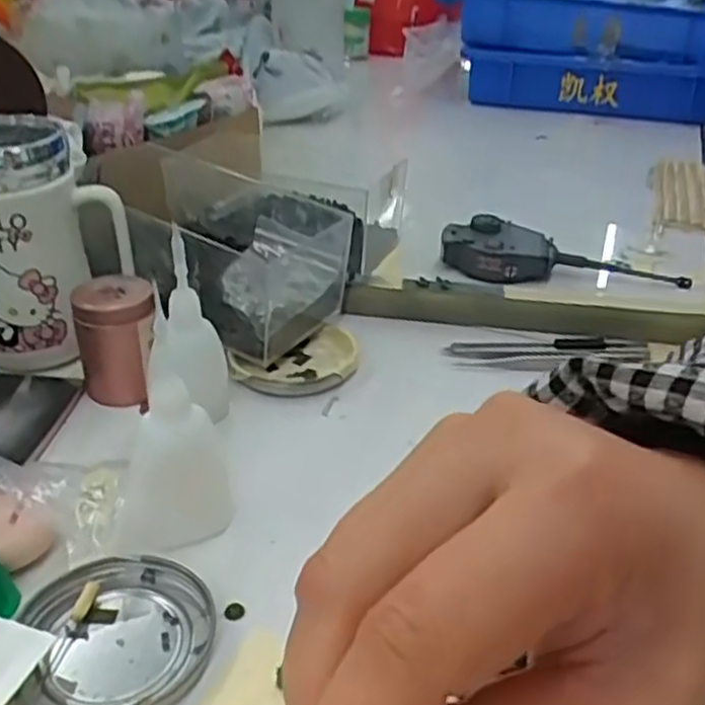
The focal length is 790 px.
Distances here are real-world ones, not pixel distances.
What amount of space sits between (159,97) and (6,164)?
0.267m

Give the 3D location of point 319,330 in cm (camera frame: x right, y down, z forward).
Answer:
(-2.2, -1.4, 52.6)

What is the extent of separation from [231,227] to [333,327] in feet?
0.375

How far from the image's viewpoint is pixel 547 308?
52.8 cm

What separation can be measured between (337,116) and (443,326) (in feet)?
1.761

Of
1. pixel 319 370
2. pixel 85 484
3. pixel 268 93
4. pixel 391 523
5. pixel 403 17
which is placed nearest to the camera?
pixel 391 523

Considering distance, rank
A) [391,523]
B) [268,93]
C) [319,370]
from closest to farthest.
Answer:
[391,523] < [319,370] < [268,93]

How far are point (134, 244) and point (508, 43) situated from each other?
0.742 metres

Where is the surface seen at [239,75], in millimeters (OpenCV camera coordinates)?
(-104, -255, 729)

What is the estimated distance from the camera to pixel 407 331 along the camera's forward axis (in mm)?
541

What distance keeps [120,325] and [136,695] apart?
0.668 feet

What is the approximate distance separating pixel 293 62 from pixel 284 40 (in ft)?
0.532

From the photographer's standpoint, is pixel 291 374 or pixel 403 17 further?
pixel 403 17

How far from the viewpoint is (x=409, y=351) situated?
51.7 cm

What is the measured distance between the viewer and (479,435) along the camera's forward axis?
5.97 inches

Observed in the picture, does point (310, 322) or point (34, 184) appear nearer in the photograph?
point (34, 184)

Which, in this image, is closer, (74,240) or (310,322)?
(74,240)

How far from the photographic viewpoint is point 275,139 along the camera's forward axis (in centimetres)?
107.0

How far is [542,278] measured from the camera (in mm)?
609

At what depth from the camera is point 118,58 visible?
2.511ft

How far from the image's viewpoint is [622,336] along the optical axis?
0.533m

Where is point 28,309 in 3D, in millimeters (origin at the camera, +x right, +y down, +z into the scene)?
(-189, -25, 462)

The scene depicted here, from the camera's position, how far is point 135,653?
31.5 cm
